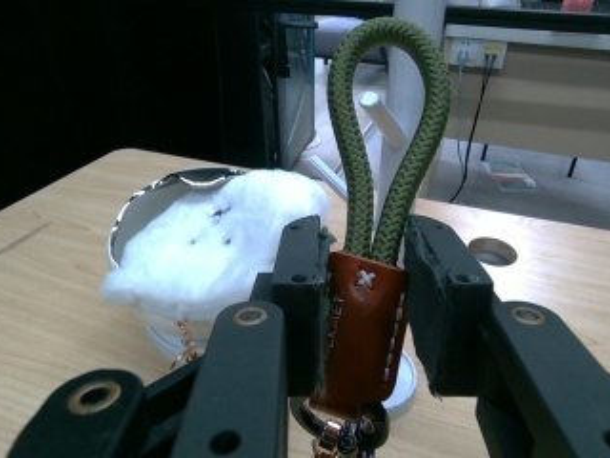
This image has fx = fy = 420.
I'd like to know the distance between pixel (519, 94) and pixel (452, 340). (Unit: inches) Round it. 57 in
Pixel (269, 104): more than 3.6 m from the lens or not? No
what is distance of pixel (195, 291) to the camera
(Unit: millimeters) 236 mm
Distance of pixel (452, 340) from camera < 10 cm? Yes
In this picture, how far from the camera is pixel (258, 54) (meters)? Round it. 1.36 m
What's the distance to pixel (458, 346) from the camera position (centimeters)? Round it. 7 cm
